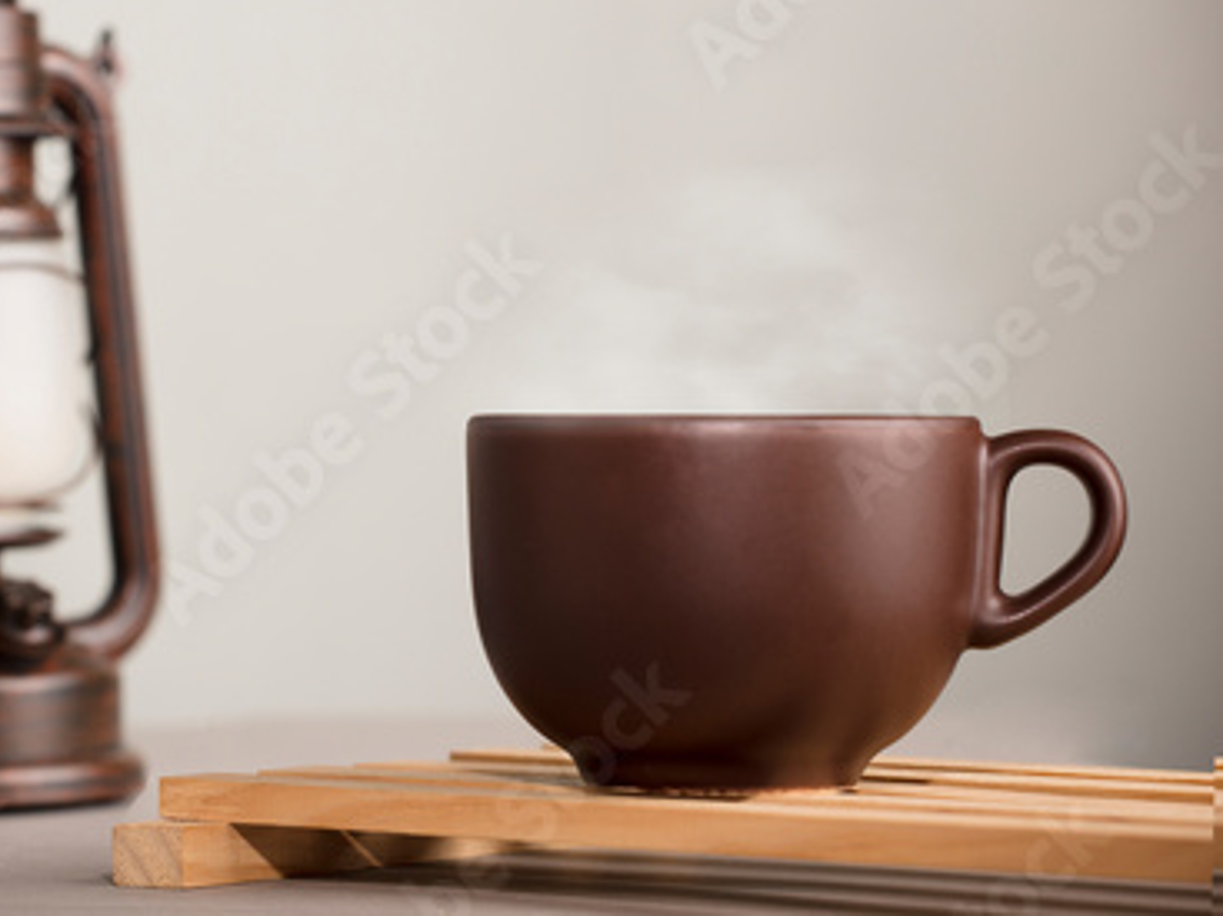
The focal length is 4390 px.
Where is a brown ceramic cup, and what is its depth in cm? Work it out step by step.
Position in the image: (754, 584)
Endpoints: (481, 611), (1121, 544)
Apparent span = √((1121 − 481)² + (611 − 544)²) = 643 px
Actual span ≈ 12.2 cm
Depth = focal length × actual span / apparent span = 4390 × 12.2 / 643 = 83.3 cm
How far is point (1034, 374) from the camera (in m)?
1.408
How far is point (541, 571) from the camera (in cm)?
84.0
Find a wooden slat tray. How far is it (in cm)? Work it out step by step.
Position in the image: (644, 821)
Endpoints: (114, 831), (1214, 821)
Apparent span = √((1214 − 114)² + (831 − 821)²) = 1100 px
Actual span ≈ 21.0 cm
Depth = focal length × actual span / apparent span = 4390 × 21.0 / 1100 = 83.8 cm
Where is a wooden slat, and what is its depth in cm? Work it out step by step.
Position in the image: (701, 827)
Endpoints: (161, 797), (1211, 857)
Apparent span = √((1211 − 161)² + (857 − 797)²) = 1052 px
Actual span ≈ 19.4 cm
Depth = focal length × actual span / apparent span = 4390 × 19.4 / 1052 = 81.0 cm
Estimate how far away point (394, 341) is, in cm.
143.2
